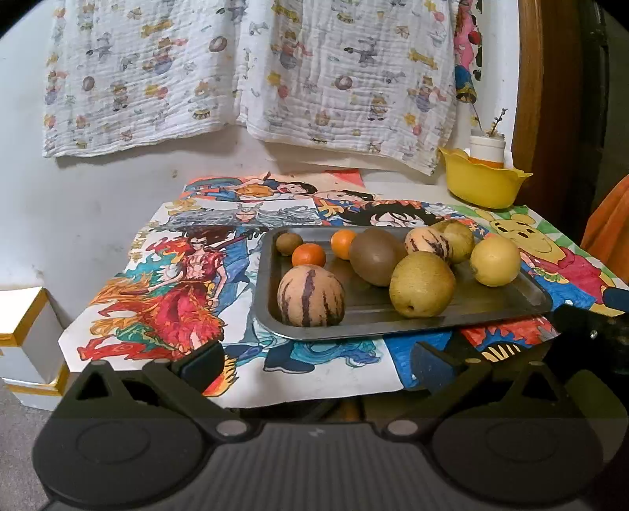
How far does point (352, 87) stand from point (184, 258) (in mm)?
467

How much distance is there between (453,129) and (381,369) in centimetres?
64.6

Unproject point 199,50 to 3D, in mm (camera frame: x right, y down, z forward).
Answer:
(-228, -428, 404)

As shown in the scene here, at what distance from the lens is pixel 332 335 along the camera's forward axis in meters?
0.20

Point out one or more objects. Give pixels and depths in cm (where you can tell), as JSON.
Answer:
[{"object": "yellow bowl", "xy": [481, 187], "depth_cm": 50.3}, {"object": "white box", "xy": [24, 346]}, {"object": "yellow pear", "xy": [422, 284], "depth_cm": 20.5}, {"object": "large kiwi", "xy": [375, 256], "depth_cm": 25.9}, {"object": "lemon", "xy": [495, 260], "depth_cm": 26.1}, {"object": "metal tray", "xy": [526, 303]}]

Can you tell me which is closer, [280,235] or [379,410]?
[379,410]

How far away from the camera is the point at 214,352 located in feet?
0.39

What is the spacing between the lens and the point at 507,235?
0.43 metres

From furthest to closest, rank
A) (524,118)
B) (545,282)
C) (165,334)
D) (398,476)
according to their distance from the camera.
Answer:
(524,118) > (545,282) > (165,334) > (398,476)

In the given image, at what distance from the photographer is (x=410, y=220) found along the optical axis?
1.433 ft

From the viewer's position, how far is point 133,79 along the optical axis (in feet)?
1.34

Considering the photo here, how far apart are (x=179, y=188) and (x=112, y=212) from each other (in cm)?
19.3

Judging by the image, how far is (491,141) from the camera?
47.3 cm

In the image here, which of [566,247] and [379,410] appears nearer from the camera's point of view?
[379,410]

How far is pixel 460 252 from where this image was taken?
0.973ft

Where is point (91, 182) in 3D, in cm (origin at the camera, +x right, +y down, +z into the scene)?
(-53.4, -21.3, 50.9)

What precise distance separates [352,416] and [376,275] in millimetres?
134

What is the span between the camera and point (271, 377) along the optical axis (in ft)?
0.58
